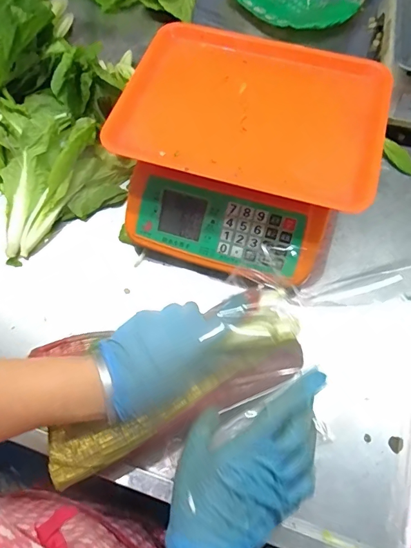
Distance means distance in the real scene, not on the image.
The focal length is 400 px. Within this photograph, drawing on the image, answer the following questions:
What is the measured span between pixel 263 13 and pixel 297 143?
0.393 meters

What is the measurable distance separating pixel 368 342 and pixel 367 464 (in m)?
0.134

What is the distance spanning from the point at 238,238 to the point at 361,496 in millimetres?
299

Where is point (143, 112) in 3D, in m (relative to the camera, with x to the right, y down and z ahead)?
(-0.072, -0.187, 0.464)

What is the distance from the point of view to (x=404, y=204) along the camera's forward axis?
55.5 centimetres

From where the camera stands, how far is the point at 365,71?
501 millimetres

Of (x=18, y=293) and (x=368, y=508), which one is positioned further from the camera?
(x=18, y=293)

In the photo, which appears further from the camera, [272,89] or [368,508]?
[272,89]

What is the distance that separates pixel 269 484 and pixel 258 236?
0.259 meters

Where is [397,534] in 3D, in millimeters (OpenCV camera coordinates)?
(186, 252, 389)

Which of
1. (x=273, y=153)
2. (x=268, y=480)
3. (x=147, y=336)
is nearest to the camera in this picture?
(x=268, y=480)

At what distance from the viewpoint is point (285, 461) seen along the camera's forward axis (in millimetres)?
307

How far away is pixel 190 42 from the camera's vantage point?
515mm

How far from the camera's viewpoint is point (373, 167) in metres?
0.425

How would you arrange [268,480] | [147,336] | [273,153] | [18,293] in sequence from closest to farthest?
[268,480]
[147,336]
[273,153]
[18,293]

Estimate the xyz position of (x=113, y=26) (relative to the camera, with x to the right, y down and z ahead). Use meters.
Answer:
(-0.167, -0.447, 0.727)

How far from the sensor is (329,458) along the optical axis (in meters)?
0.418

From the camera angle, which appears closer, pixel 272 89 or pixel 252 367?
pixel 252 367

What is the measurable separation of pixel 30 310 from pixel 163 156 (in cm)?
24.6

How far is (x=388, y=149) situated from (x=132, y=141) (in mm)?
375

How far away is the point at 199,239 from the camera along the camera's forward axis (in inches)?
18.96

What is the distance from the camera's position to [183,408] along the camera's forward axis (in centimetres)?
38.2

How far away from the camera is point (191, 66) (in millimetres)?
493
